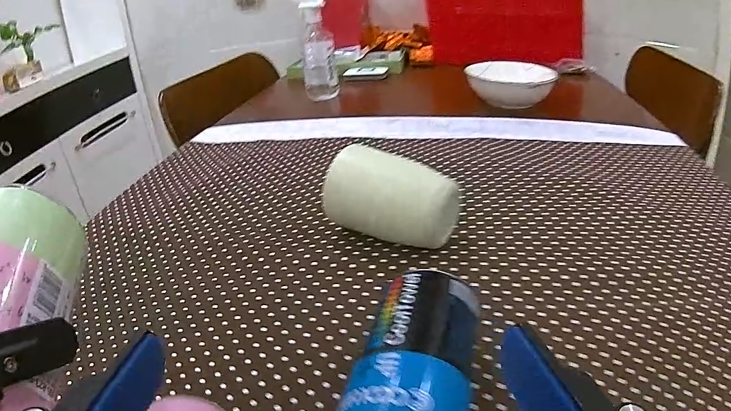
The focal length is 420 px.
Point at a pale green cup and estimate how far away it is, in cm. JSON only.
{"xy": [388, 203], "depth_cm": 34.8}
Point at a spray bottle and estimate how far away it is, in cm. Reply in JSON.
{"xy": [316, 53], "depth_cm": 79.9}
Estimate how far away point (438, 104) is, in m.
0.72
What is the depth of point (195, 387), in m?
0.27
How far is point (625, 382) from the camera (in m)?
0.21
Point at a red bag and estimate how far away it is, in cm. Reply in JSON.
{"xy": [504, 12], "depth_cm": 89.8}
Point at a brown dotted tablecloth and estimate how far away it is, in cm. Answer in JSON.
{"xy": [569, 268], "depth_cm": 31.8}
